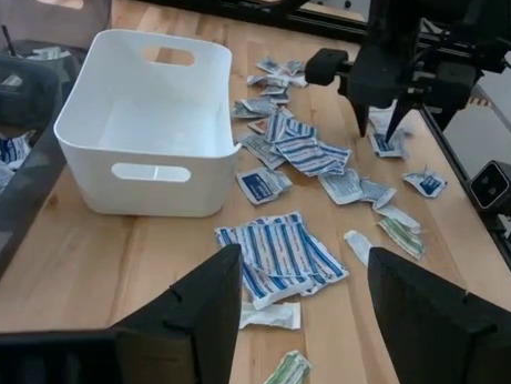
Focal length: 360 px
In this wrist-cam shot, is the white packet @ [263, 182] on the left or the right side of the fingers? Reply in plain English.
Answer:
In the photo, the white packet @ [263, 182] is found to the left of the gripper.
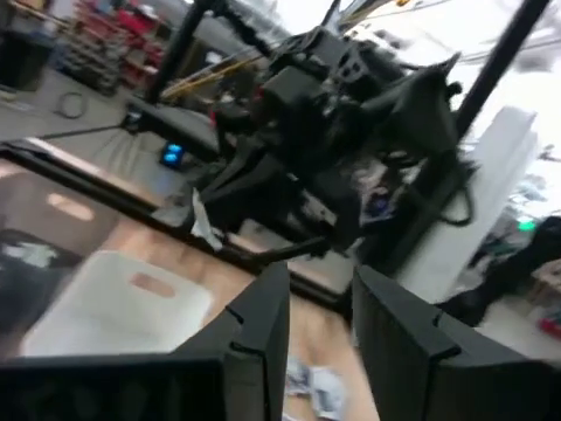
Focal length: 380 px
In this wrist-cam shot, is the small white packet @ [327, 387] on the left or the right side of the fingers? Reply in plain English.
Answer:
In the photo, the small white packet @ [327, 387] is found to the right of the gripper.
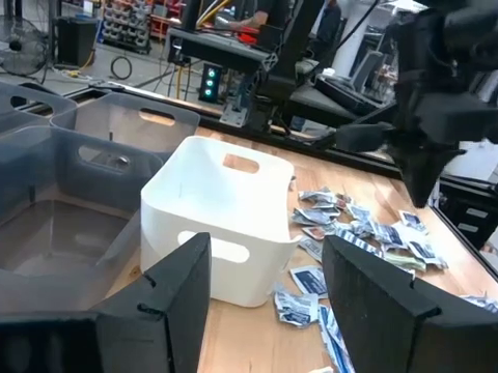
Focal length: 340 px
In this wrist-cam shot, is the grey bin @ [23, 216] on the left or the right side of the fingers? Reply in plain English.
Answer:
In the photo, the grey bin @ [23, 216] is found to the left of the gripper.
